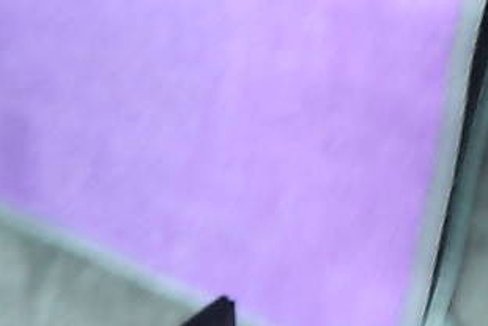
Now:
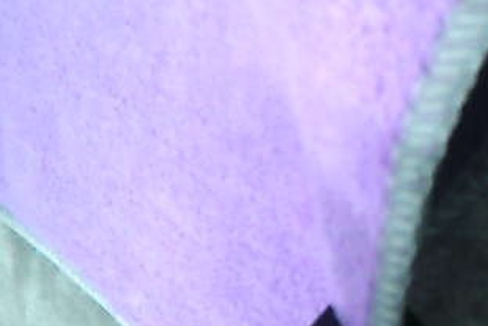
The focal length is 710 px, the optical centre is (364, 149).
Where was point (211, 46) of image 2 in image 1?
[267, 71]
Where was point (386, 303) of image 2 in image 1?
moved
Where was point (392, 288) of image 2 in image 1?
moved
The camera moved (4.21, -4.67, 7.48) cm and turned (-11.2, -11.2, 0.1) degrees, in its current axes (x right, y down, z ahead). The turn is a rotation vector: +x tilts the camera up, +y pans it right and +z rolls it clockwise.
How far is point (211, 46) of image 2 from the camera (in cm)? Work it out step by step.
In image 1: (267, 71)
Lens distortion: small
With the camera's turn undone = (267, 71) rotated by (11.2, 11.2, -0.1) degrees = (405, -74)
Shift in x = 405 − 211 = 194 px
Pixels from centre = 405 − 364 = 41 px
Depth = (focal length × move right − pixels from centre × move ahead) ÷ shift = (710 × 4.21 − 41 × 7.48) ÷ 194 = (2989.1 − 306.68) ÷ 194 = 2682.42 ÷ 194 = 13.8 cm
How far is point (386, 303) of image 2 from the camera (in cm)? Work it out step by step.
In image 1: it moved, so can't triangulate
Depth ≈ 9.2 cm
